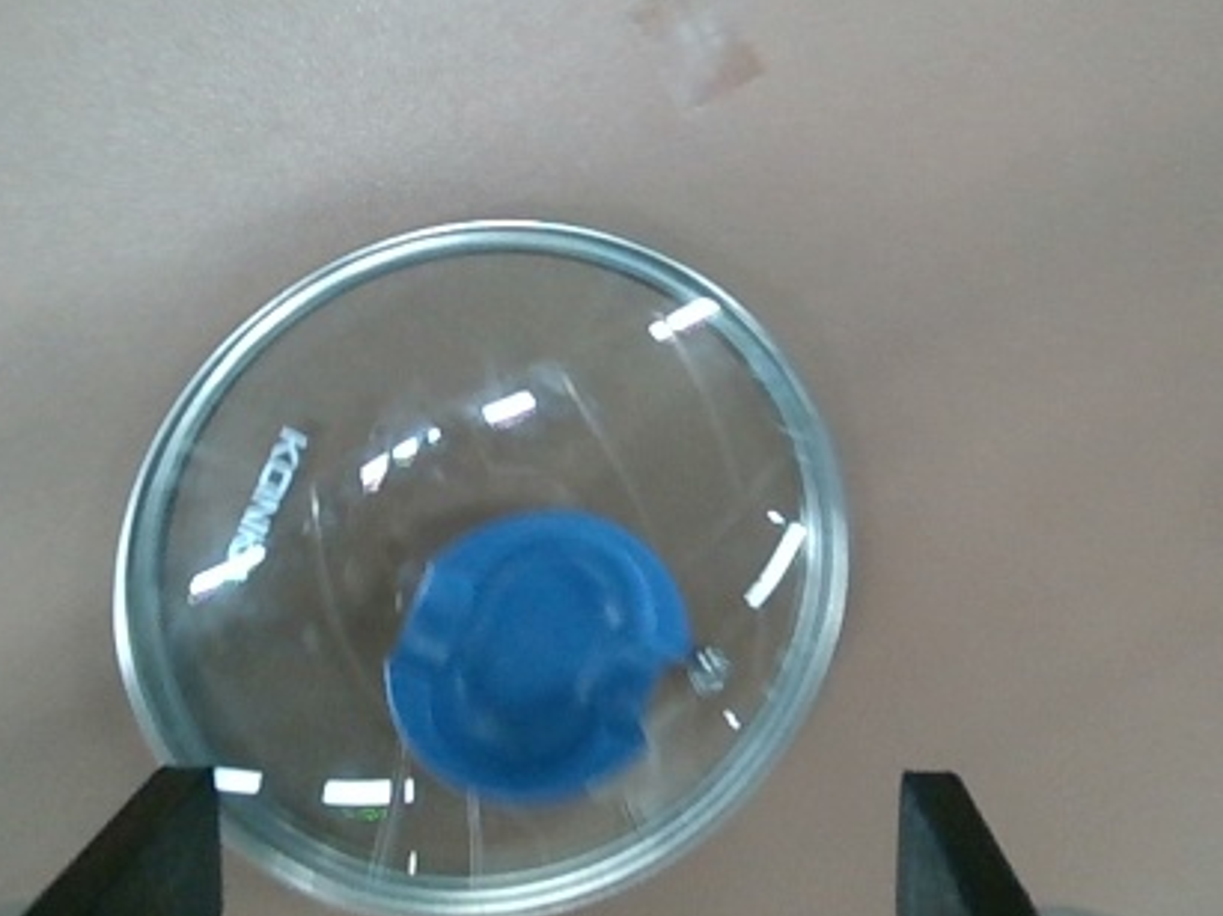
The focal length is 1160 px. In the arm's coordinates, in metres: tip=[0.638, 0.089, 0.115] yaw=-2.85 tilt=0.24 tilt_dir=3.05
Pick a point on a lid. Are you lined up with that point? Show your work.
Lid: at (486, 539)
Going straight down, the gripper lands at: (508, 608)
Error right in the picture ≈ -0.003 m
Error up in the picture ≈ 0.014 m
Picture right, in the arm's axes = (cos(yaw), sin(yaw)) = (cos(-2.85), sin(-2.85)) = (-0.958, -0.287)
Picture up, in the arm's axes = (-sin(yaw), cos(yaw)) = (0.287, -0.958)
Move = error right · picture right + error up · picture up = -0.003 · (-0.958, -0.287) + 0.014 · (0.287, -0.958) = (0.007, -0.013) m
Goal = tip + move = (0.638, 0.089) + (0.007, -0.013) = (0.645, 0.076) m
Distance to move = √(0.007² + (-0.013)²) = 0.015 m
Lined up (within 0.02 m)? 0.015 < 0.02, so yes
